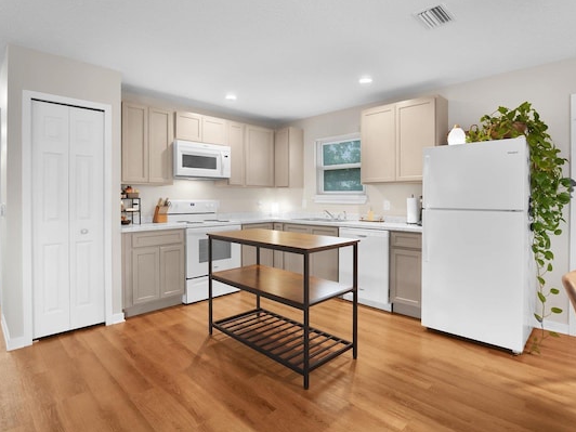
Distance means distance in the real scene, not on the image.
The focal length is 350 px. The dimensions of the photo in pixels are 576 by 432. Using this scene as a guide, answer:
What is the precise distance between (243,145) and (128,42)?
7.26 ft

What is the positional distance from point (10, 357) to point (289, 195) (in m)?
3.73

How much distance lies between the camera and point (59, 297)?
9.81ft

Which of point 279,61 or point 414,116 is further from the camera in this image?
point 414,116

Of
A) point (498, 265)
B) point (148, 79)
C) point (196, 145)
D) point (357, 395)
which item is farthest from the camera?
point (196, 145)

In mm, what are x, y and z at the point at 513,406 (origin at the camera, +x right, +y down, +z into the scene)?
(1295, 1090, 2046)

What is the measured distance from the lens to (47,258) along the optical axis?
2.91m

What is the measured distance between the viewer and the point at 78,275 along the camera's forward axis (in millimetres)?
3090

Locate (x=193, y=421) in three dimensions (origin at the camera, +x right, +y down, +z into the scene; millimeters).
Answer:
(-510, 1102, 1895)

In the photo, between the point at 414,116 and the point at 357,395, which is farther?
the point at 414,116

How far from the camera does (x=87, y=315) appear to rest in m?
3.15

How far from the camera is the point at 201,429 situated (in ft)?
6.03

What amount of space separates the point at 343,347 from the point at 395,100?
9.38 feet

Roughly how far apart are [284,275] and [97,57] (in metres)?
2.47

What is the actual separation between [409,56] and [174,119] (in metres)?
2.62

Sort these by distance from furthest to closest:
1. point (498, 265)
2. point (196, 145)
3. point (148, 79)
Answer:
point (196, 145) → point (148, 79) → point (498, 265)

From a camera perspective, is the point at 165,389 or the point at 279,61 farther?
the point at 279,61

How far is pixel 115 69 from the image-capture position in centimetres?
318

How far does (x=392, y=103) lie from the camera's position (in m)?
4.04

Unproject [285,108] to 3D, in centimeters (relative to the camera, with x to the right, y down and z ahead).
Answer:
(-4, -145, 462)

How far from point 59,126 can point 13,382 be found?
6.45ft

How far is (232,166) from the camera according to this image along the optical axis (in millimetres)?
4612

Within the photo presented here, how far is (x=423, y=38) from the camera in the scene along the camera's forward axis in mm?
2569
